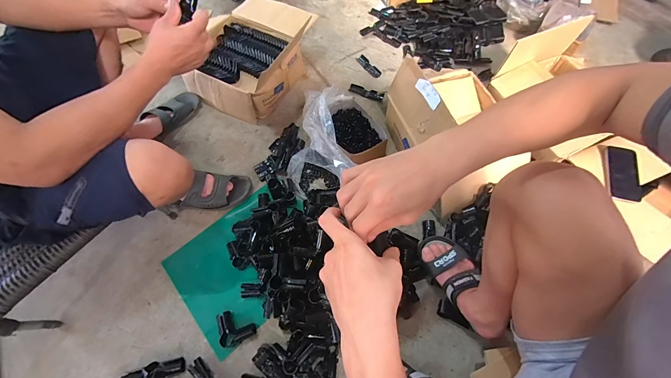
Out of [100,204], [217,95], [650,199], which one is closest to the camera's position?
[100,204]

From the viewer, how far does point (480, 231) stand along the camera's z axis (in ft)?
2.35

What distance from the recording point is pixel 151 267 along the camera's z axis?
0.80 m

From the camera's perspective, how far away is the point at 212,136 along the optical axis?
998 millimetres

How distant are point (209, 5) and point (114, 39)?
66.1 centimetres

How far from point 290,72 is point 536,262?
0.89 meters

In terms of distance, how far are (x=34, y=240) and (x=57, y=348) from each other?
1.156 ft

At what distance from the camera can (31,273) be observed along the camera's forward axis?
24.02 inches

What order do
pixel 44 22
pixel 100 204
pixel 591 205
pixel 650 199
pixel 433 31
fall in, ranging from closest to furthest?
pixel 591 205 < pixel 100 204 < pixel 44 22 < pixel 650 199 < pixel 433 31

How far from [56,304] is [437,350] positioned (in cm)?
98.7

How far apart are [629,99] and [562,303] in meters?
0.27

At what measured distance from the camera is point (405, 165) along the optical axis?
1.039 feet

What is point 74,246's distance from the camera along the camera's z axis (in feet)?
2.09

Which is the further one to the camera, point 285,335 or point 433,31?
point 433,31

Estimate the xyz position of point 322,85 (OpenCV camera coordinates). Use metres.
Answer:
(-0.048, -0.385, 1.075)

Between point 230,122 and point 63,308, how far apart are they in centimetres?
69.7

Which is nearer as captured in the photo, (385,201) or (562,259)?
(385,201)

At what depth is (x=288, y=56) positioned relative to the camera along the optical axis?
0.95 metres

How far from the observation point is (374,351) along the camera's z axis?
0.25 m

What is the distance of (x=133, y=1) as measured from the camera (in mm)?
595

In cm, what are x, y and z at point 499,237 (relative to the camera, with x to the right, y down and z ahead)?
(25.7, 7.5, 45.2)

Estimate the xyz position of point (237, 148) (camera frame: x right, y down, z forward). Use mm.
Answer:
(-329, -136, 972)

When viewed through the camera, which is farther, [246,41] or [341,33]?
[341,33]
